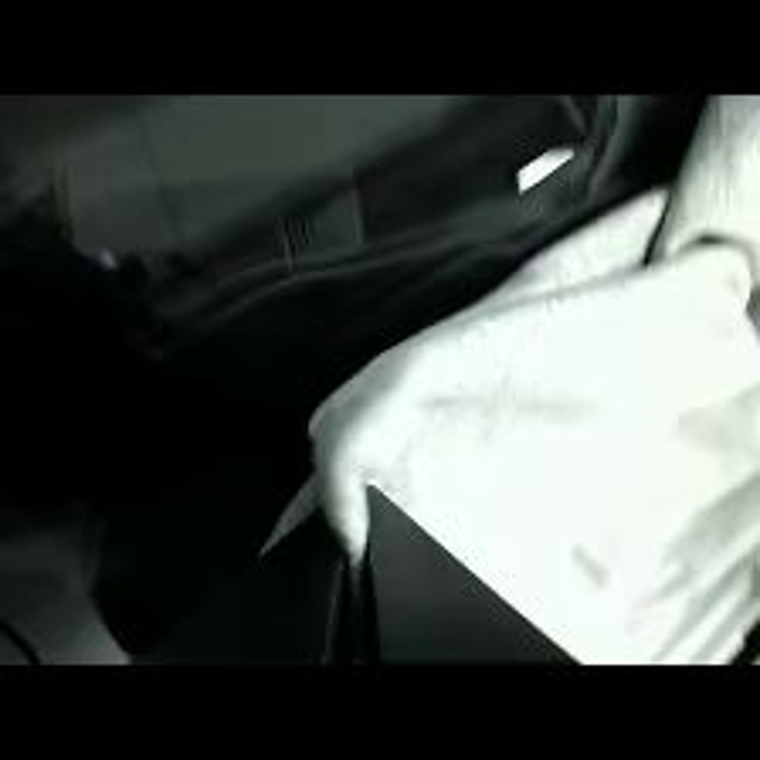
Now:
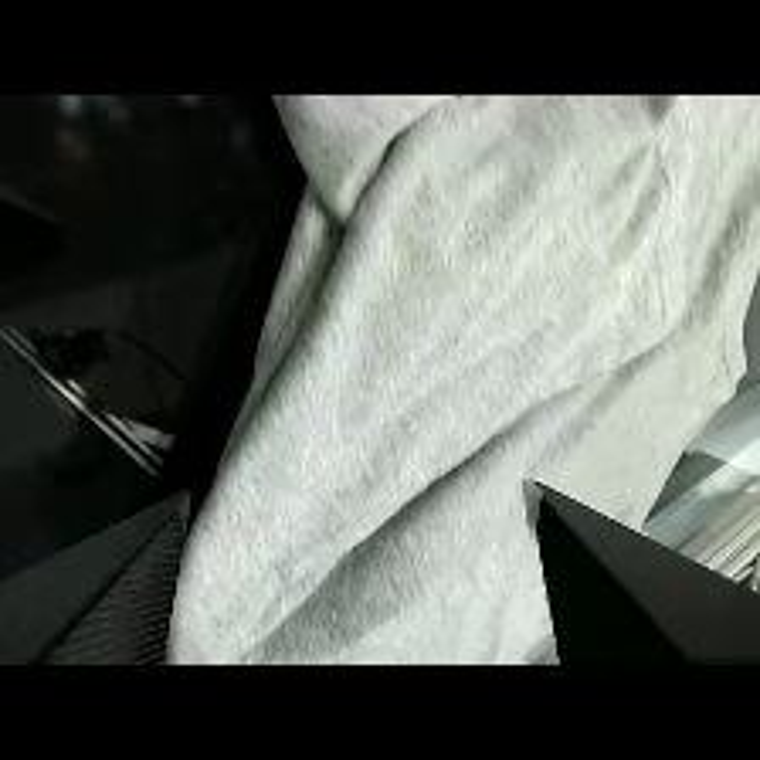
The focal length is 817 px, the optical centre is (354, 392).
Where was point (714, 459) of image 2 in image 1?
out of view
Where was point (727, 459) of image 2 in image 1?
out of view
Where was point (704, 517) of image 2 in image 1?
out of view
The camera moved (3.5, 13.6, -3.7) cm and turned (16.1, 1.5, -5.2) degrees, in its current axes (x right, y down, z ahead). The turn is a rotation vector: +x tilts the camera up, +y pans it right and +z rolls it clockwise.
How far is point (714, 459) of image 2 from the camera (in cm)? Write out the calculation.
Match in image 1: out of view, so can't triangulate
Depth ≈ 55.0 cm
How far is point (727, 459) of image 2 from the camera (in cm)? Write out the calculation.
Match in image 1: out of view, so can't triangulate
Depth ≈ 55.9 cm
